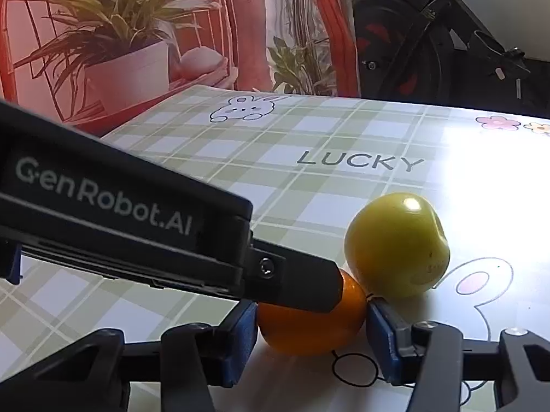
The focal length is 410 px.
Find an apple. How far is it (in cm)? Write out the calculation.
Pixel: (395, 239)
Endpoints: (379, 197), (412, 296)
Size in pixels = sqrt((412 - 379)^2 + (296 - 197)^2) = 104 px
Real size ≈ 4.4 cm
Distance = focal length * real size / size in pixels = 410 * 4.4 / 104 = 17.3 cm
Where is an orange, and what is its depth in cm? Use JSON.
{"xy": [289, 330], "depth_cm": 12.9}
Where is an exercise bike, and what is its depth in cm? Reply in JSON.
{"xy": [408, 17], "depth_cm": 100.6}
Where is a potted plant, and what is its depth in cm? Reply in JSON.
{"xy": [119, 37], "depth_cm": 52.7}
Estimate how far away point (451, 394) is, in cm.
6.5
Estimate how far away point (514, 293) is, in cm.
17.2
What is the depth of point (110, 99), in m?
0.551
